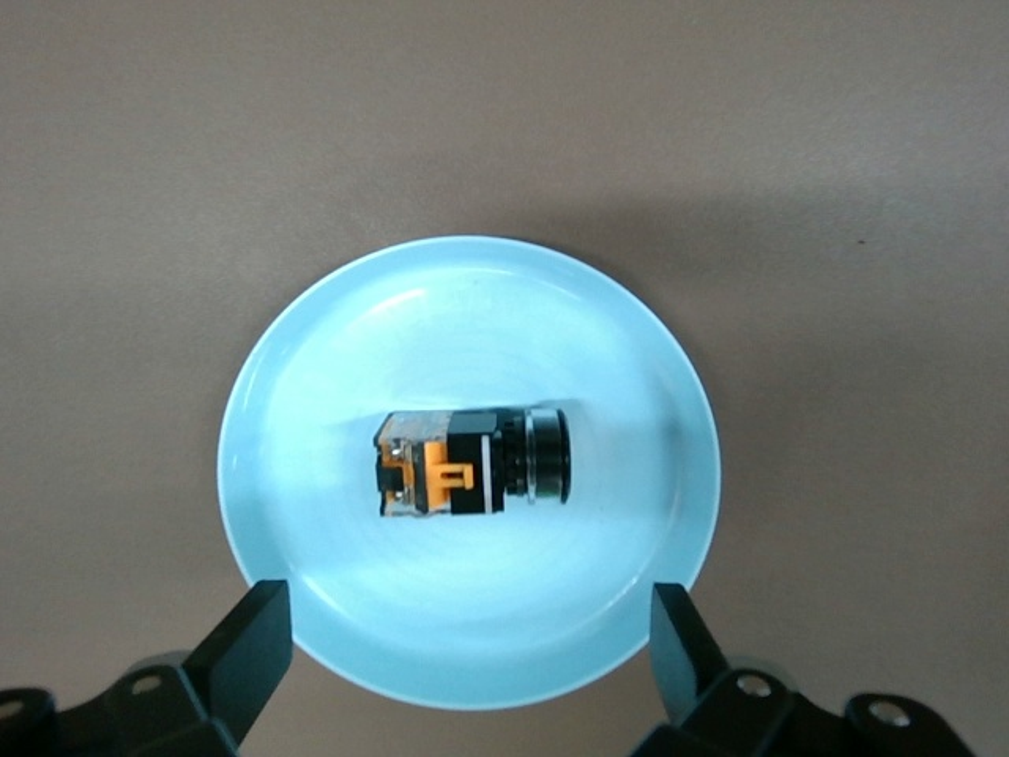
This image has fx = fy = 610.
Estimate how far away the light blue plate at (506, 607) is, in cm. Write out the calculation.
Actual span ~ 18.6 cm
Opposite edges: (321, 281), (620, 662)
Span in pixels = sqrt((620 - 321)**2 + (662 - 281)**2) = 484 px
Depth = focal length * actual span / span in pixels = 610 * 18.6 / 484 = 23.4 cm
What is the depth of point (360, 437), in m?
0.24
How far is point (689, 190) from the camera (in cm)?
22.3
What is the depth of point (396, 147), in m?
0.22
